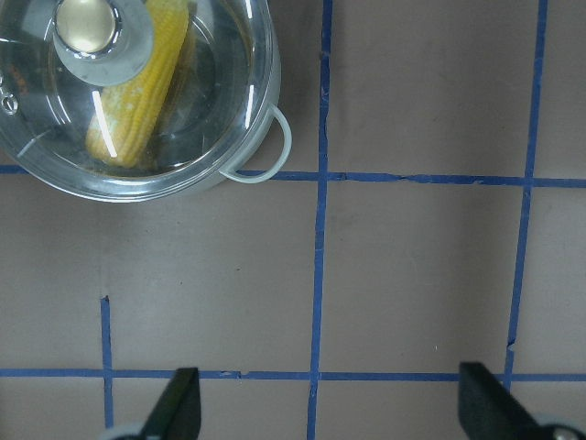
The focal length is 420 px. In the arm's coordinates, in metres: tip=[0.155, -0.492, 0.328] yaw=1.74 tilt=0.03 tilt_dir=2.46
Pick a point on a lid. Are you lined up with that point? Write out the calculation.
Lid: pixel (202, 110)
Where the gripper would land: (300, 249)
Offset right in the image ~ -0.097 m
Offset up in the image ~ 0.150 m
Image right, in the arm's axes = (cos(yaw), sin(yaw)) = (cos(1.74), sin(1.74)) = (-0.168, 0.986)
Image up, in the arm's axes = (-sin(yaw), cos(yaw)) = (-0.986, -0.168)
Move = offset right * image right + offset up * image up = -0.097 * (-0.168, 0.986) + 0.150 * (-0.986, -0.168) = (-0.132, -0.121) m
Goal = tip + move = (0.155, -0.492) + (-0.132, -0.121) = (0.023, -0.613) m
Distance to move = sqrt((-0.132)**2 + (-0.121)**2) = 0.179 m
Lined up (within 0.02 m)? 0.179 >= 0.02, so no
